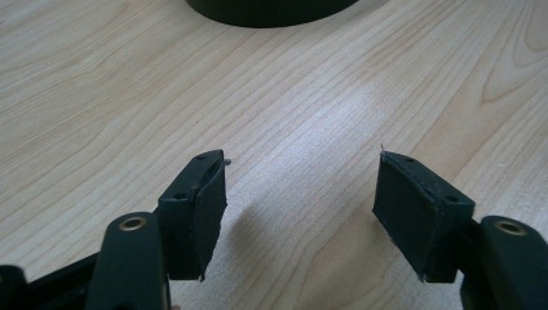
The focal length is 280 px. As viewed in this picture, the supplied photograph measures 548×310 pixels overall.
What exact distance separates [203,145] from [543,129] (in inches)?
5.93

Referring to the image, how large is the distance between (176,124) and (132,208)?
4.6 centimetres

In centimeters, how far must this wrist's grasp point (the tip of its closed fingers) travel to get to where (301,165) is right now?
1.1

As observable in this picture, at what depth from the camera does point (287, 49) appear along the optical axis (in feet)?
0.527

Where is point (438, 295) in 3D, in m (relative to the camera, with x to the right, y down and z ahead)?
(0.056, 0.048, 0.094)

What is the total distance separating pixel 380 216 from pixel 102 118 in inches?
5.74

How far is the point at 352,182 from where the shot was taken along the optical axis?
11.8cm

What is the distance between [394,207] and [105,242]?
72 mm

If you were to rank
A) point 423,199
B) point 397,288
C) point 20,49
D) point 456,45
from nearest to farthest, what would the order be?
point 423,199, point 397,288, point 456,45, point 20,49

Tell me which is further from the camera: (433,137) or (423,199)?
(433,137)

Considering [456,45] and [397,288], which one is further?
[456,45]

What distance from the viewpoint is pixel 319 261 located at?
0.104m

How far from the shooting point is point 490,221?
0.060m

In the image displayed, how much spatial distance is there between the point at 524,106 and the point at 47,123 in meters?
0.239

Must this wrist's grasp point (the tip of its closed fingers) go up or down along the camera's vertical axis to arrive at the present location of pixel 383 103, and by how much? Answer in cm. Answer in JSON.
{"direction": "up", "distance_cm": 3.2}

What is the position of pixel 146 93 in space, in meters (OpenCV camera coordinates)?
(-0.071, -0.034, 0.156)

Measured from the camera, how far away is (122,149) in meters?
0.139

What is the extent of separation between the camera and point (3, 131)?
153 millimetres

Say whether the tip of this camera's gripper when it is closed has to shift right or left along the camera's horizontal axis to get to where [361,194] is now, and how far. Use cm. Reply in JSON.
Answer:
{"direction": "right", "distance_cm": 2.6}

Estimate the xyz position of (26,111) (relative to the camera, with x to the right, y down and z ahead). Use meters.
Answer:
(-0.141, -0.025, 0.158)

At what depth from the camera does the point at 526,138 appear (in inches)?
4.67

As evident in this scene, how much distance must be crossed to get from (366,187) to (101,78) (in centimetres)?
16.1

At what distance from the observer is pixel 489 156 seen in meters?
0.117

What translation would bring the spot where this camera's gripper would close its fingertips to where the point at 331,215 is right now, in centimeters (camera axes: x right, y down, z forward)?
(1.3, 1.6, -0.2)

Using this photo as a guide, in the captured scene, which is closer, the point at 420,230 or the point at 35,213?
the point at 420,230

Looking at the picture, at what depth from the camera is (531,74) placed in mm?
135

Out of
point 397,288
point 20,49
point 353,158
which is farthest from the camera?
point 20,49
